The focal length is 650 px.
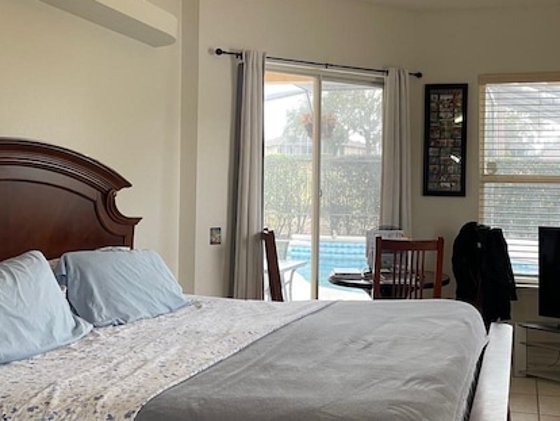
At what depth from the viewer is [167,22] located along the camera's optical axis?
373 centimetres

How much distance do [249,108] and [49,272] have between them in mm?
2073

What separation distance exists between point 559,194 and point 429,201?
3.19 feet

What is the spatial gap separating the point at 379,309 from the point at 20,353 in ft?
4.97

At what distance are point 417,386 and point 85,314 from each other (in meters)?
1.54

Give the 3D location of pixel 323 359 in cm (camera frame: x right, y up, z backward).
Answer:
(15, -49, -215)

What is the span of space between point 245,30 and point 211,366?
291 cm

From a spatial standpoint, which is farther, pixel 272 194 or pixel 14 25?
pixel 272 194

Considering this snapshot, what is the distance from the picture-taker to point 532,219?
15.8 feet

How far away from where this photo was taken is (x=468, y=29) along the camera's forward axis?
4.87 metres

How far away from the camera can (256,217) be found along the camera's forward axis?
4393 millimetres

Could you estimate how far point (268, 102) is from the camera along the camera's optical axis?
465cm

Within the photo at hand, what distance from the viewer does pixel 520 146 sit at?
190 inches

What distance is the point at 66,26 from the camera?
11.0 feet

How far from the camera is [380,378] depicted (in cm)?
189

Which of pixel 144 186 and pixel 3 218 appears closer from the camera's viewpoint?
pixel 3 218

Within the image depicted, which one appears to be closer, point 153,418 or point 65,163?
point 153,418

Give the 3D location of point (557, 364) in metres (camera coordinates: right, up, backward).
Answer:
(2.01, -1.12, -4.60)

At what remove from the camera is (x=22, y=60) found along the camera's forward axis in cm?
310

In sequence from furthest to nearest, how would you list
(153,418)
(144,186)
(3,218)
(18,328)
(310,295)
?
(310,295) > (144,186) > (3,218) > (18,328) > (153,418)

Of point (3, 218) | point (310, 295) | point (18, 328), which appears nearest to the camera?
point (18, 328)

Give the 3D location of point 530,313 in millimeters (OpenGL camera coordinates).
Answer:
(1874, -771, -4760)

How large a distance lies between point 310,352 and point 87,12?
214cm
